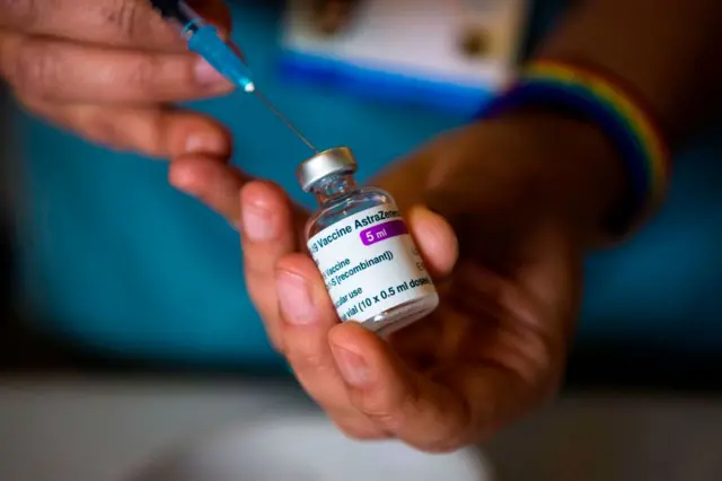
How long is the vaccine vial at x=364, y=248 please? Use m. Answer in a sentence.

The span of the vaccine vial at x=364, y=248 along its longest direction is 0.043 m.

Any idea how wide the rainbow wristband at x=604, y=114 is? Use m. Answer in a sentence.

The width across the rainbow wristband at x=604, y=114 works out to 0.014 m.

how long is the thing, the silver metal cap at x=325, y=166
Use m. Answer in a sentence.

Based on the photo, the length of the silver metal cap at x=325, y=166 is estimated at 0.014 m.

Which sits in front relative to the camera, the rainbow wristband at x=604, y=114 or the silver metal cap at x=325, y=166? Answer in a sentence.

Of the two, the rainbow wristband at x=604, y=114 and the silver metal cap at x=325, y=166, the one nearest the camera is the silver metal cap.

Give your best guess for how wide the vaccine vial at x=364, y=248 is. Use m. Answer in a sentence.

The vaccine vial at x=364, y=248 is roughly 0.021 m across.

